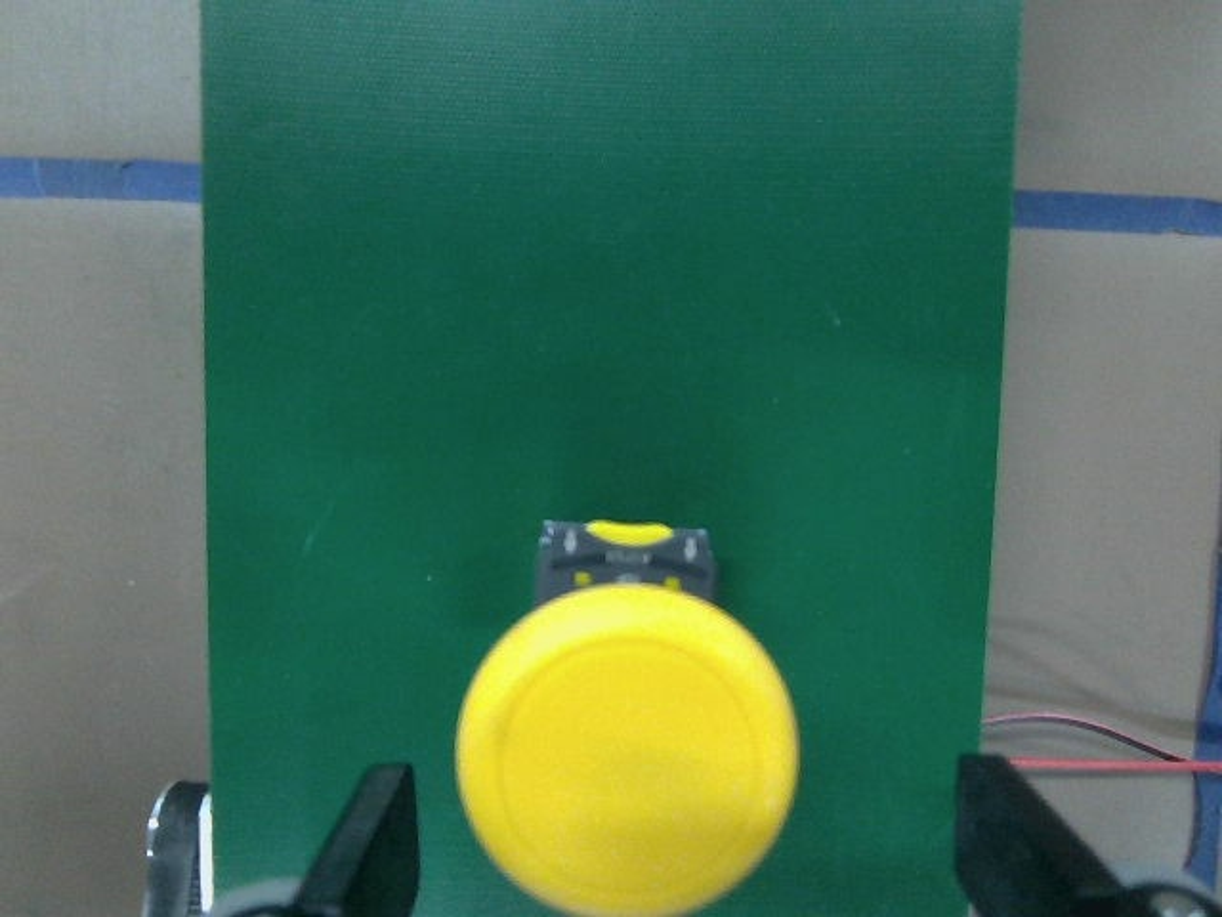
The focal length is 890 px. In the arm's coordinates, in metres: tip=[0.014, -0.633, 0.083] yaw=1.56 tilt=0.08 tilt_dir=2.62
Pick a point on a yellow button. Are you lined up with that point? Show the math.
Yellow button: at (625, 747)
Where the gripper would land: (680, 778)
Offset right in the image ≈ -0.011 m
Offset up in the image ≈ 0.018 m
Image right, in the arm's axes = (cos(yaw), sin(yaw)) = (cos(1.56), sin(1.56)) = (0.011, 1.000)
Image up, in the arm's axes = (-sin(yaw), cos(yaw)) = (-1.000, 0.011)
Move = offset right × image right + offset up × image up = -0.011 × (0.011, 1.000) + 0.018 × (-1.000, 0.011) = (-0.018, -0.011) m
New position = tip + move = (0.014, -0.633) + (-0.018, -0.011) = (-0.004, -0.644) m
Distance to move = √((-0.018)² + (-0.011)²) = 0.021 m
Lined up (within 0.02 m)? 0.021 ≥ 0.02, so no
